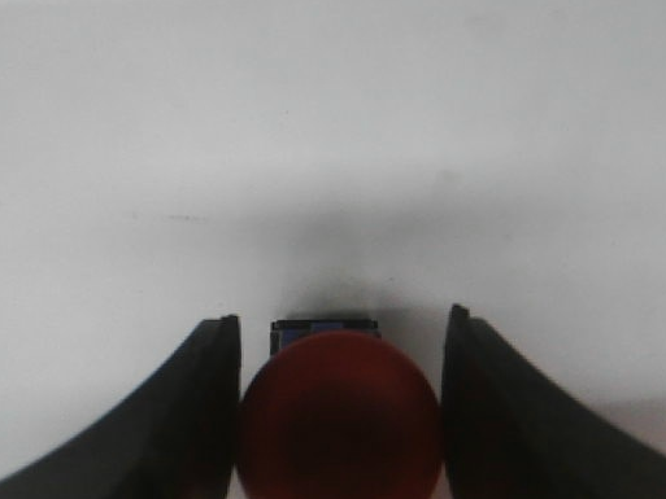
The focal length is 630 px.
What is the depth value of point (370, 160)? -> Approximately 0.203m
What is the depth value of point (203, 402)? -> Approximately 0.096m
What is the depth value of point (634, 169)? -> Approximately 0.206m
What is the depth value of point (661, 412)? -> Approximately 0.200m
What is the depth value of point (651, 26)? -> Approximately 0.210m
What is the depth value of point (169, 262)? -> Approximately 0.198m
